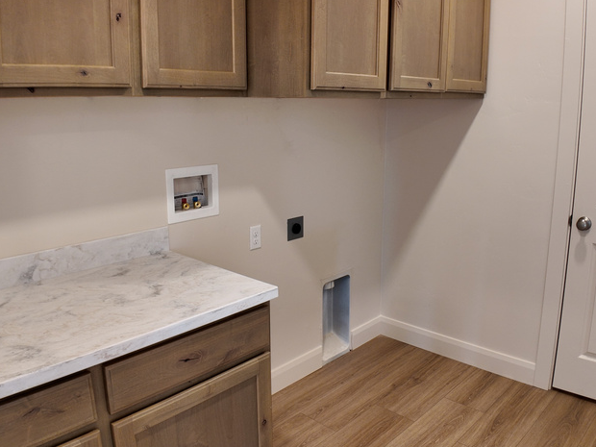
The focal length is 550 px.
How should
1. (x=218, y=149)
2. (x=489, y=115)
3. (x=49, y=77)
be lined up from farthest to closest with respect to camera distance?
(x=489, y=115), (x=218, y=149), (x=49, y=77)

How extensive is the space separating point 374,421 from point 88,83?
6.28ft

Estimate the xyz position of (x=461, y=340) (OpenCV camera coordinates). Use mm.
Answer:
(936, 667, 3108)

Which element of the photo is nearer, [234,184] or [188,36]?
[188,36]

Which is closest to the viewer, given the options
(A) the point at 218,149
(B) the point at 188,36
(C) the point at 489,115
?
(B) the point at 188,36

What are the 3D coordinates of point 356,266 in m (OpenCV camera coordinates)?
(0.34, 0.25, 3.19)

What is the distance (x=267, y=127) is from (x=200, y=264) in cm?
79

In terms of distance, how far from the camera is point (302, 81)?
1.88 meters

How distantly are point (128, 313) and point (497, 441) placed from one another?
5.74 feet

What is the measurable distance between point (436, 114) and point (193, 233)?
1.51 metres

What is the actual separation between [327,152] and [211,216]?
80cm

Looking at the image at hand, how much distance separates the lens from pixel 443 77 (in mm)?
2415

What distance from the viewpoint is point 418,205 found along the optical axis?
3.14 metres

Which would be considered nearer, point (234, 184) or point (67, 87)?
point (67, 87)

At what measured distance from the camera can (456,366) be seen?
3.07 m

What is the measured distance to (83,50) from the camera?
4.98 feet

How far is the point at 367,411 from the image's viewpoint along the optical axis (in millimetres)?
2633

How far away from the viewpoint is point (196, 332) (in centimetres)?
160

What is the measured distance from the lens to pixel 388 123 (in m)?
3.19

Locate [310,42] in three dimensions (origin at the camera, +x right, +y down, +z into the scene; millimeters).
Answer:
(46, -624, 1868)

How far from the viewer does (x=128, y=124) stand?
1989 mm

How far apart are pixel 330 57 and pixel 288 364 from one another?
1.61 metres

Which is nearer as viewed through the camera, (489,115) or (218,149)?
(218,149)
